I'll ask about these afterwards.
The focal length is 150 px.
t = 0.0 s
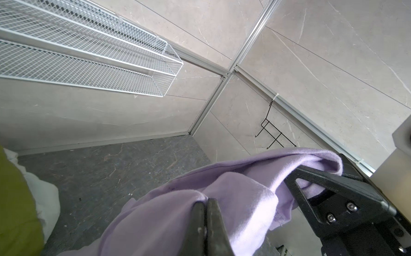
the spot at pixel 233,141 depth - 871 mm
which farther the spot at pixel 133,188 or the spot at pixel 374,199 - the spot at pixel 133,188
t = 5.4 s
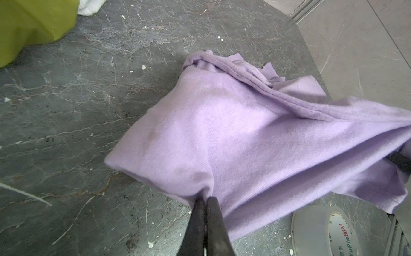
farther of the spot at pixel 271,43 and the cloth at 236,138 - the spot at pixel 271,43
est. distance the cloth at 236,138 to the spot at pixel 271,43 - 398 mm
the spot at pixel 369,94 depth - 497 mm
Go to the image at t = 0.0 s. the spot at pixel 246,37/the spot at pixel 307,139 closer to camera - the spot at pixel 307,139
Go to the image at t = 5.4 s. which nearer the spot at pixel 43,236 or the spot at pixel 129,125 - the spot at pixel 43,236
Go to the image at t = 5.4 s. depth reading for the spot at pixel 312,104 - 119 mm
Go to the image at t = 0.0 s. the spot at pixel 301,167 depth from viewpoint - 149 mm
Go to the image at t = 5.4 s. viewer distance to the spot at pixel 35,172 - 113 mm
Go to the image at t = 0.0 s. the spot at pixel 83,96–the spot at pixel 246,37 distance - 728 mm
